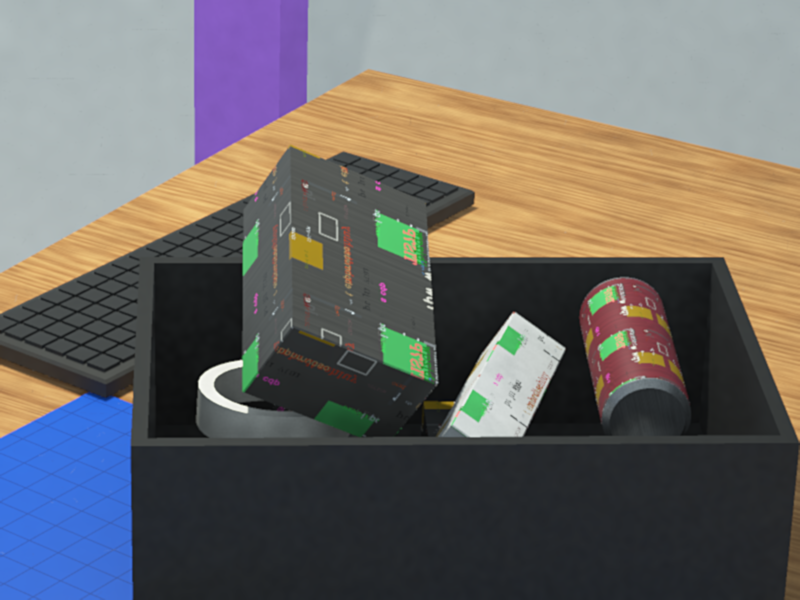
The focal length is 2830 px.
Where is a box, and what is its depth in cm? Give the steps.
Pixel: (505, 384)
Endpoints: (472, 372), (536, 408)
Apparent span = √((536 - 472)² + (408 - 372)²) = 73 px
Actual span ≈ 4.5 cm
Depth = focal length × actual span / apparent span = 2830 × 4.5 / 73 = 174.5 cm
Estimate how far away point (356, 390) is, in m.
1.648
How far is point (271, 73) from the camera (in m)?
3.454
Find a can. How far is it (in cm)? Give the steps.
Pixel: (633, 361)
Endpoints: (590, 369), (674, 351)
Apparent span = √((674 - 590)² + (369 - 351)²) = 86 px
Actual span ≈ 5.2 cm
Depth = focal length × actual span / apparent span = 2830 × 5.2 / 86 = 171.1 cm
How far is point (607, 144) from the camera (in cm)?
235.5
